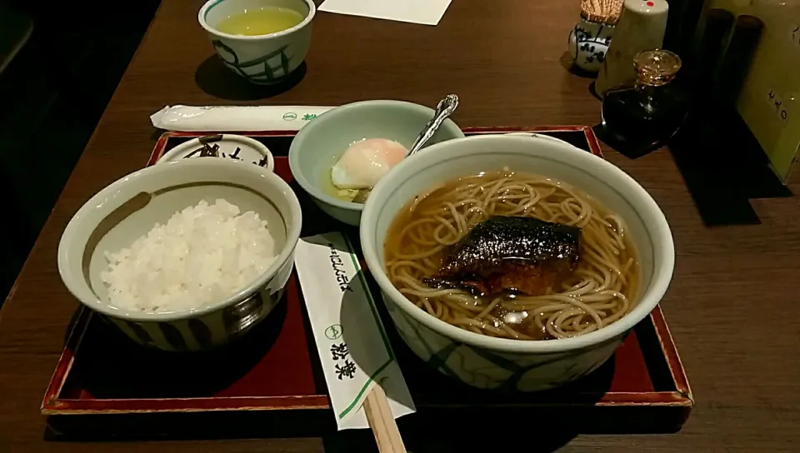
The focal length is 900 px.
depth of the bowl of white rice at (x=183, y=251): 58.8 centimeters
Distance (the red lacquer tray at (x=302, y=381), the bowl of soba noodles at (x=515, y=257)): 15.0 centimeters
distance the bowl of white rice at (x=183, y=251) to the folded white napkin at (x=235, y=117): 20.3 centimeters
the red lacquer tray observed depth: 54.6 centimeters
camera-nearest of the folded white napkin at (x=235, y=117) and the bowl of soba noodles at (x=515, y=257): the bowl of soba noodles
